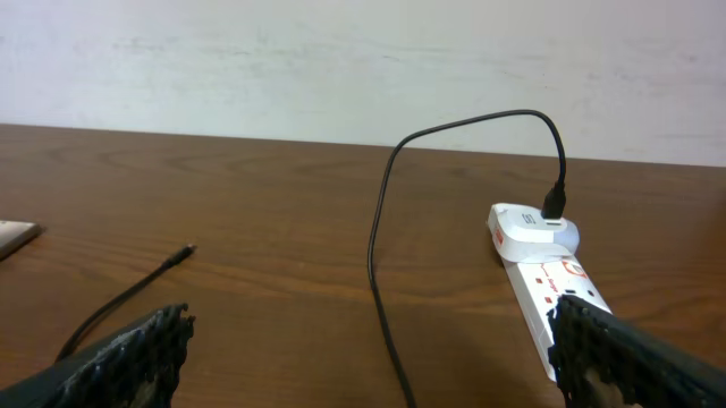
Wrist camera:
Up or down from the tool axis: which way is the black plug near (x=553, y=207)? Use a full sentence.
In the gripper's frame, the vertical direction toward the black plug near (x=553, y=207) is down.
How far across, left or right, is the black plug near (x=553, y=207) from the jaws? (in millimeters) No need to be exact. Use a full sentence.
Compared with the fingertips, the black plug near (x=553, y=207) sits off to the side by 182 millimetres right.
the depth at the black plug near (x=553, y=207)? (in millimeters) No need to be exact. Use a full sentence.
The range from the camera to the black plug near (x=553, y=207) is 348 millimetres.
